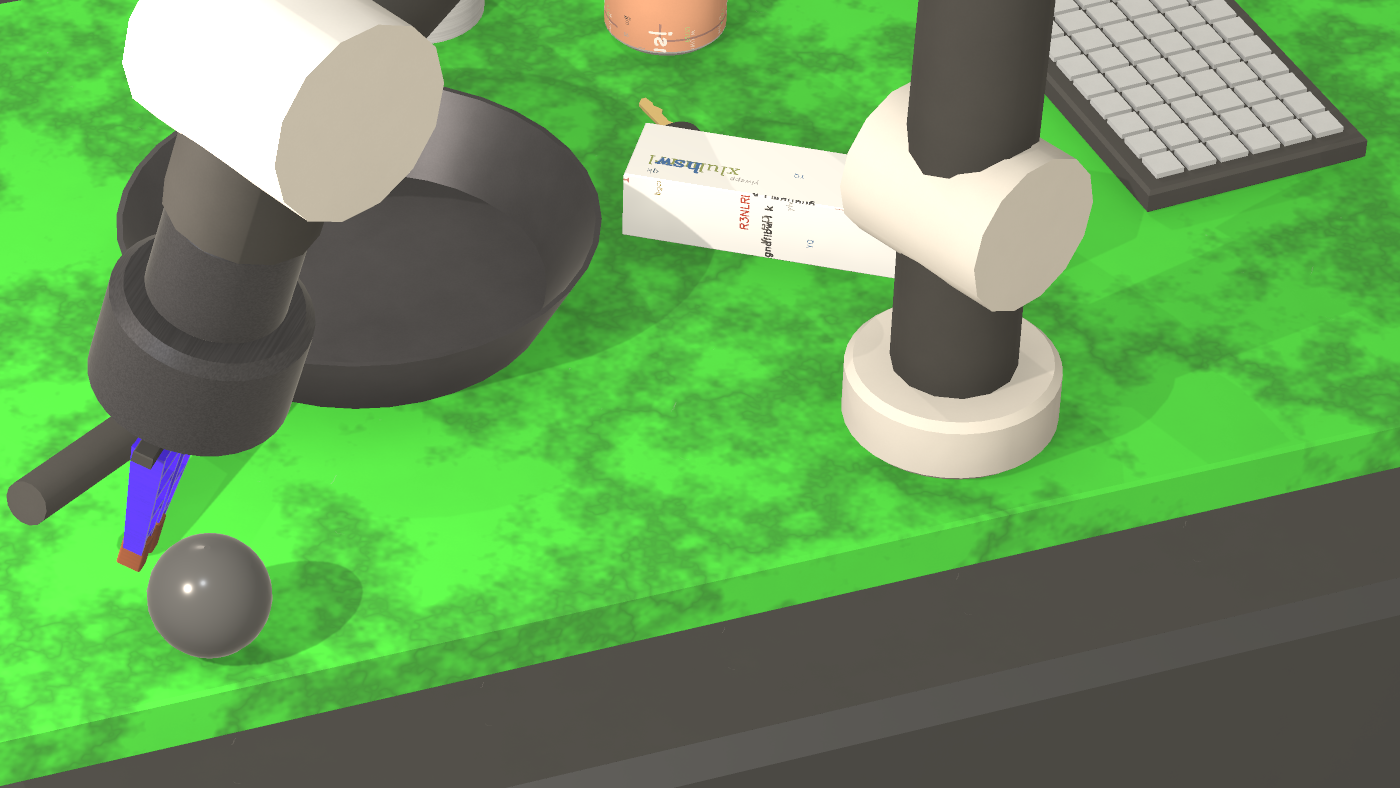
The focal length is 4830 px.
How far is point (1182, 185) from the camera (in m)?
2.489
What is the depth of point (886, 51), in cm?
259.9
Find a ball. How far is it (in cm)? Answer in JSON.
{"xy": [209, 595], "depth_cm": 216.4}
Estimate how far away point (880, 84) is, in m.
2.575
